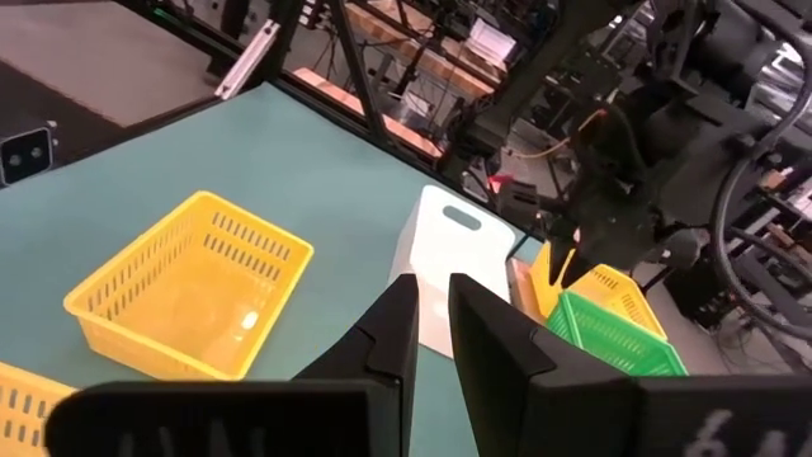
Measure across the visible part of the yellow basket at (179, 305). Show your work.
Physical size ≈ 14.7 cm
Opposite edges: (138, 368), (228, 204)
Apparent size = √((228 - 138)² + (368 - 204)²) = 187 px
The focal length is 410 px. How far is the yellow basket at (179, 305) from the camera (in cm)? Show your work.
Distance from the camera = focal length × physical size / apparent size = 410 × 14.7 / 187 = 32.2 cm
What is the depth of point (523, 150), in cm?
347.9
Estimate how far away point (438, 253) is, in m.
0.434
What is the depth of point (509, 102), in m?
0.626
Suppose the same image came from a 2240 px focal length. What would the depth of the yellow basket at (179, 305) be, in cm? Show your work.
Distance from the camera = focal length × physical size / apparent size = 2240 × 14.7 / 187 = 176.1 cm
